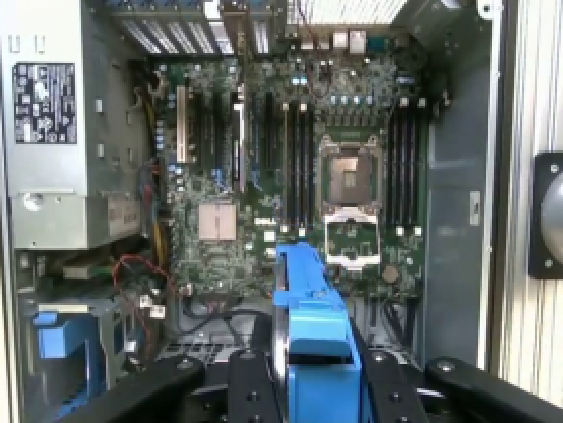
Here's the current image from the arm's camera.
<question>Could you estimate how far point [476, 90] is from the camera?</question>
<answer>0.332 m</answer>
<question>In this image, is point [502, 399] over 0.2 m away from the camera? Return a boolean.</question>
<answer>false</answer>
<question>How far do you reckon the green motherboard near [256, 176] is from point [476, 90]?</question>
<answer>0.238 m</answer>
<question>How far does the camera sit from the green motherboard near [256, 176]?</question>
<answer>0.444 m</answer>
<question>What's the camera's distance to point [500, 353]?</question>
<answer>0.312 m</answer>
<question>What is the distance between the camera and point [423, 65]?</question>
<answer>0.437 m</answer>
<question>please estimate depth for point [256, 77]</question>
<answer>0.439 m</answer>
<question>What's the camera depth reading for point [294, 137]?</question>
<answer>0.440 m</answer>
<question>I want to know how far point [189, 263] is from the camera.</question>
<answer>0.455 m</answer>
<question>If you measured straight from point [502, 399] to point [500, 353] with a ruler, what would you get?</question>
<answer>0.263 m</answer>
